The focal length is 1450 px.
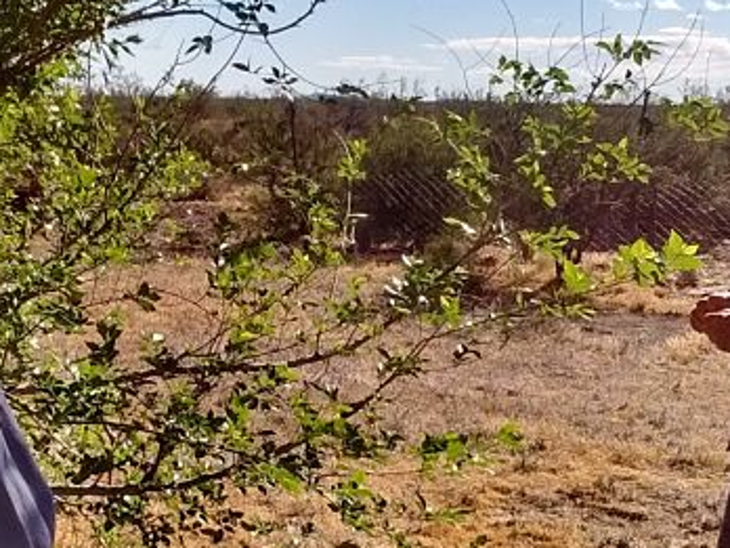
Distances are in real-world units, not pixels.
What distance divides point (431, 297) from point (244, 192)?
1.06 m

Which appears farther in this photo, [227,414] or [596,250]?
[596,250]

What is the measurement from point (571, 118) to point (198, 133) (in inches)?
45.9

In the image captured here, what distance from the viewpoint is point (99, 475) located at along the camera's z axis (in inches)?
135

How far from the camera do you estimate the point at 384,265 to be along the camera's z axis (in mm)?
18259

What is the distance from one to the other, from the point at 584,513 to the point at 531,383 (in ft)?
12.0

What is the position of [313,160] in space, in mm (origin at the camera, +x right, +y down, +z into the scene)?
(-129, -283, 3648)

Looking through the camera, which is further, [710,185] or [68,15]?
[710,185]

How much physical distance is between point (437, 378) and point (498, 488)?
3.06 meters

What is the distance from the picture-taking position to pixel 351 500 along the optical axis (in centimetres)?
336

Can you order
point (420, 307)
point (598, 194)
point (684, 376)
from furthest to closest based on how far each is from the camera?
1. point (684, 376)
2. point (598, 194)
3. point (420, 307)

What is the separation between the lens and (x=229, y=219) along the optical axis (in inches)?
135

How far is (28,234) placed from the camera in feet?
11.9

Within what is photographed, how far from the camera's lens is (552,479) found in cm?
936

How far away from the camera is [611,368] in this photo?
13.1m

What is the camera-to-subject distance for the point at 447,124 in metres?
3.14

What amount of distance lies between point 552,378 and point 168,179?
920 cm

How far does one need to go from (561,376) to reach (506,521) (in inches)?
168

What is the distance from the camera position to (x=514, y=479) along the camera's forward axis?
9318mm

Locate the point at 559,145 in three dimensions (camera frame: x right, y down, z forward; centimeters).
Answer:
(40, -27, 310)

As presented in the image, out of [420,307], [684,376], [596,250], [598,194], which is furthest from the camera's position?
[596,250]

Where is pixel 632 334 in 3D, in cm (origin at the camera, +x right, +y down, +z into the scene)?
(263, 60, 1477)

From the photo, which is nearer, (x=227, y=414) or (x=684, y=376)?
(x=227, y=414)
